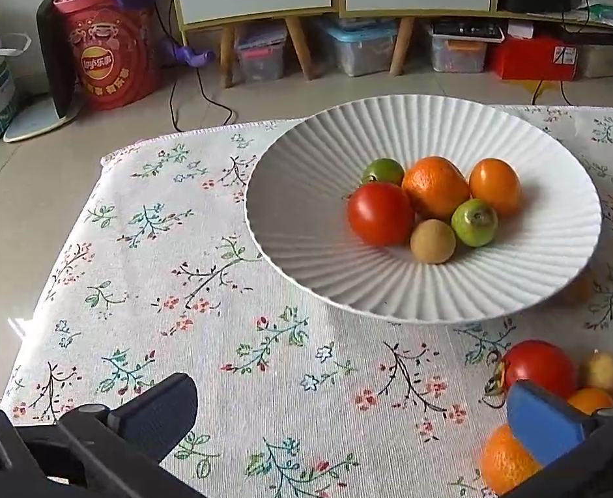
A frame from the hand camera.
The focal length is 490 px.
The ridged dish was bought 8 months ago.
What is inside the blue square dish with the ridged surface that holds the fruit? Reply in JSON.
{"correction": "The ridged dish is white and round, not blue and square", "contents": "red, orange, green and tan round fruits"}

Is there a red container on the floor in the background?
Yes, a red container stands on the floor at the upper left.

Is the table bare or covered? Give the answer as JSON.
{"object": "table", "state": "covered"}

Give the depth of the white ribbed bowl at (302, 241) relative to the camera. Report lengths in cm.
approx. 26.5 cm

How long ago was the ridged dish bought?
8 months ago

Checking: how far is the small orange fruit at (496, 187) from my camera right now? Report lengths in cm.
approx. 26.3 cm

